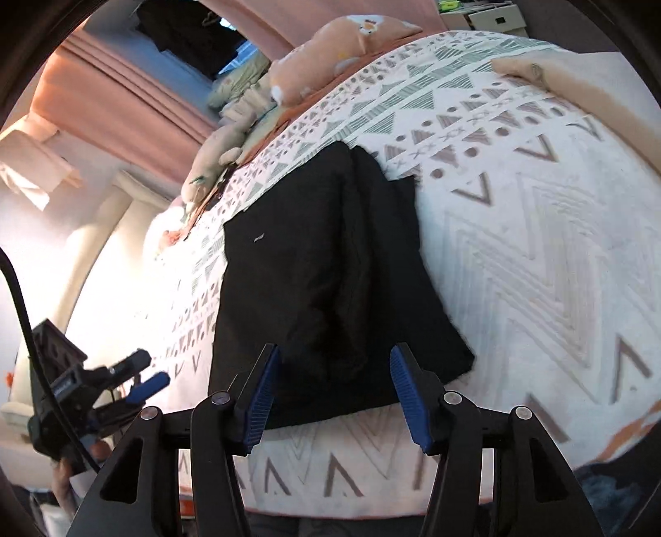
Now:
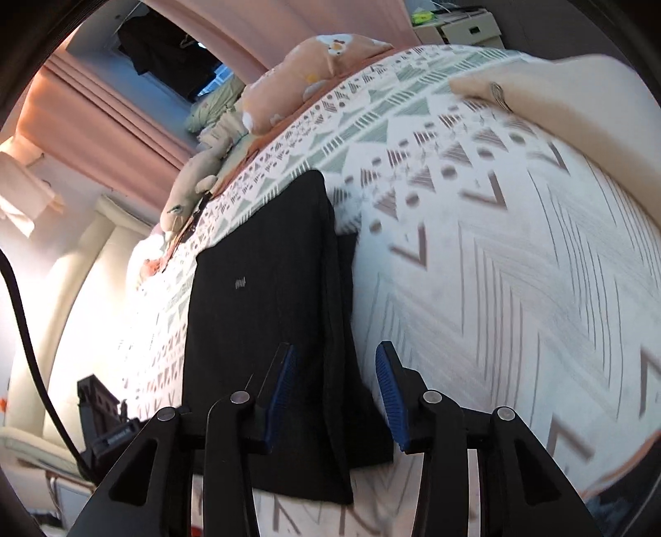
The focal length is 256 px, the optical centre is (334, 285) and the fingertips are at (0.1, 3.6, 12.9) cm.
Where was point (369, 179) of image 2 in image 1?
[421, 137]
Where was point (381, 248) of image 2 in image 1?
[444, 191]
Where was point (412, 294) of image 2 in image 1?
[482, 227]
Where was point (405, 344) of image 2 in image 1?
[482, 272]
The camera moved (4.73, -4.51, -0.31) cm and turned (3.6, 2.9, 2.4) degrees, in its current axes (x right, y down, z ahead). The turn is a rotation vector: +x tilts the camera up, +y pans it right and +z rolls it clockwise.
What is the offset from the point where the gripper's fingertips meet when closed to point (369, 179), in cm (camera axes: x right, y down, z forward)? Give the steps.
Match in image 1: (421, 137)
Lens distortion: too large to triangulate
Estimated depth: about 28.9 cm
Right of the camera: about 4.3 cm
Down from the camera: about -12.8 cm
Offset = (right, down, depth) - fingertips = (4.3, -12.8, 28.9) - (0.1, 3.6, 12.9) = (4.2, -16.4, 16.0) cm
Between the fingers? no
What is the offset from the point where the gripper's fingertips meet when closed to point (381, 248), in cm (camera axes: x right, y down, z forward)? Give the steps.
Match in image 1: (444, 191)
Lens distortion: too large to triangulate
Estimated depth: about 22.4 cm
Right of the camera = (x - centre x) * depth / focal length = (381 - 334) * 22.4 / 256 = 4.1 cm
Down from the camera = (y - centre y) * depth / focal length = (248 - 285) * 22.4 / 256 = -3.2 cm
Offset = (right, down, depth) - fingertips = (4.1, -3.2, 22.4) - (0.1, 3.6, 12.9) = (4.0, -6.8, 9.5) cm
Between the fingers? no
